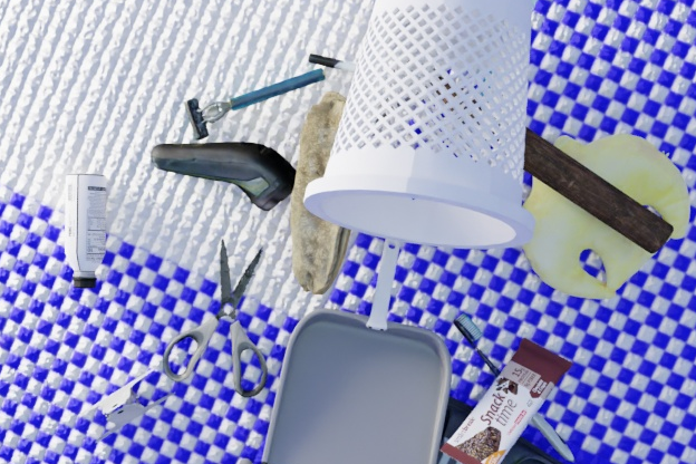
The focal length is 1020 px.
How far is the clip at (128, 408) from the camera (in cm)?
105.4
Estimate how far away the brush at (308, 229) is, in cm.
98.2
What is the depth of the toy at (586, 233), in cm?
99.1
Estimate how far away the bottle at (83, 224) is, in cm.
104.1
